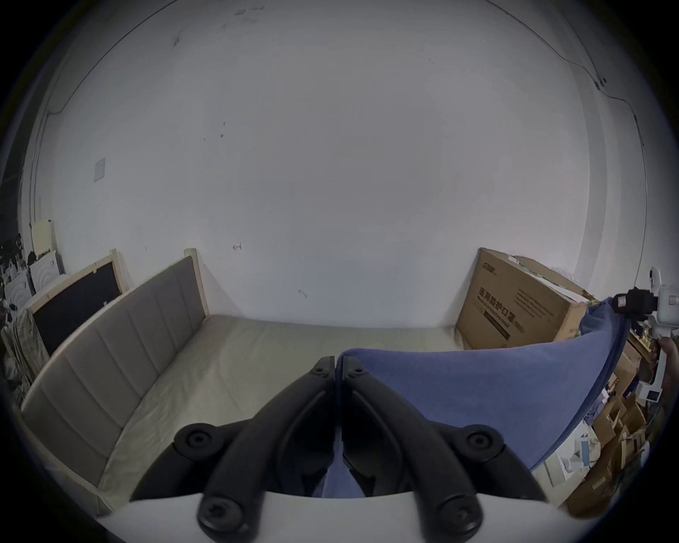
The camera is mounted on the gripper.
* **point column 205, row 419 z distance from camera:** 17.8 in
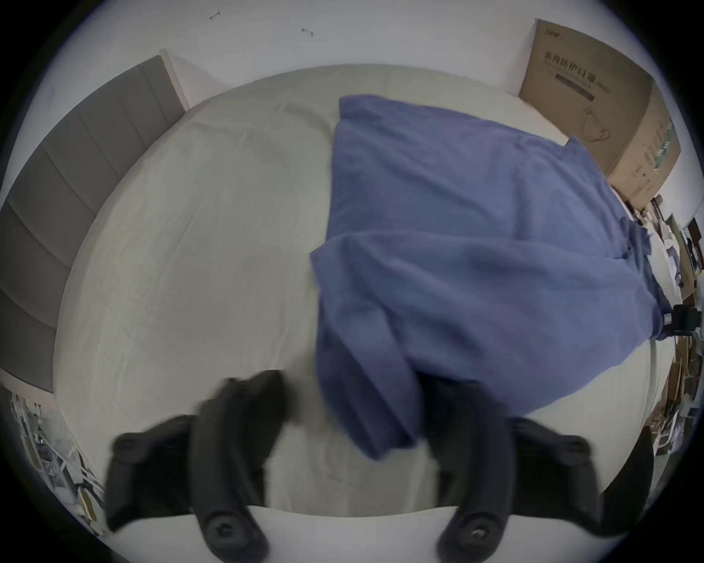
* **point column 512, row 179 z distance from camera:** 6.1 in
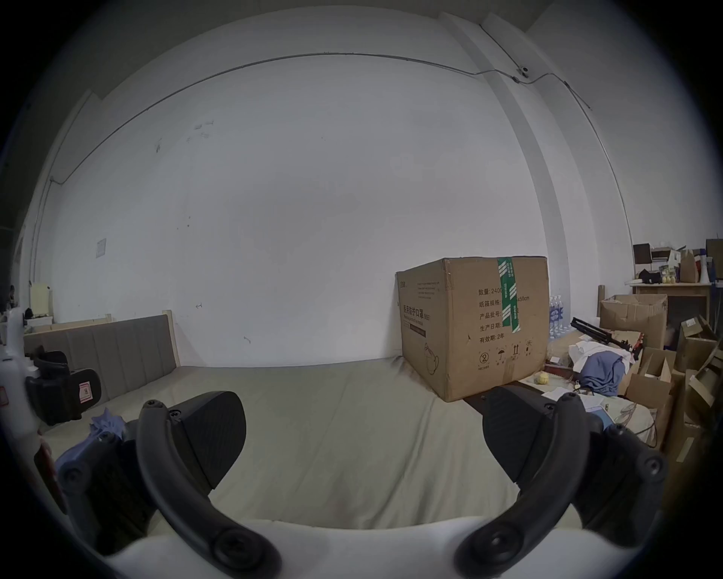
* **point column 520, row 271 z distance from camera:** 26.7 in
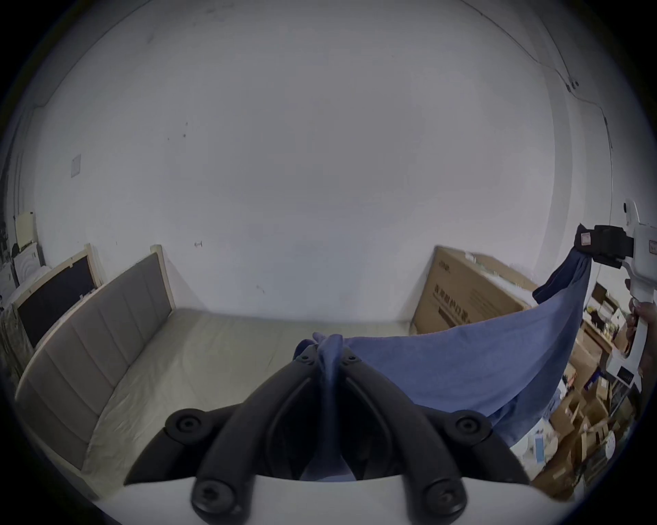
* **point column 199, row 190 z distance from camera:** 30.3 in
